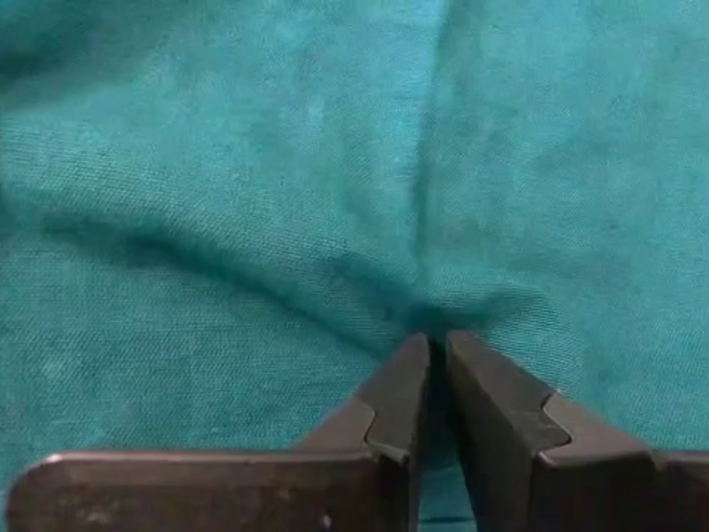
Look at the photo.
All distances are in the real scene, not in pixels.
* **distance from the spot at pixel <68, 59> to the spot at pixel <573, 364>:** 13.8 cm
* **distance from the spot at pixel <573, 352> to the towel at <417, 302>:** 4.0 cm
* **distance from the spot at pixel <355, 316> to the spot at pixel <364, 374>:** 1.3 cm
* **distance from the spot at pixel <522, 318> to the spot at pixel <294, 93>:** 7.8 cm
